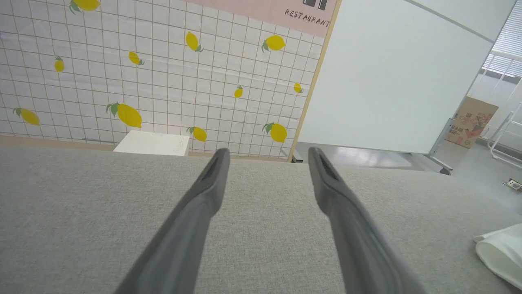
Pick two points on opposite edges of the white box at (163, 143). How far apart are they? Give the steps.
Real span: about 22.3 cm
Opposite edges: (121, 140), (187, 145)
Span in the image = sqrt((187 - 121)^2 + (145 - 140)^2) = 66 px
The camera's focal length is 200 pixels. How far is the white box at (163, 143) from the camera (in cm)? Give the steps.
Distance from the camera = focal length * real span / span in the image = 200 * 22.3 / 66 = 67.6 cm
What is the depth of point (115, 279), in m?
0.151
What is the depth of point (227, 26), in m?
0.654
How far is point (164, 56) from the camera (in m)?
0.660
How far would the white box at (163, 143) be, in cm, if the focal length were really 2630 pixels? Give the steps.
Distance from the camera = focal length * real span / span in the image = 2630 * 22.3 / 66 = 888.6 cm
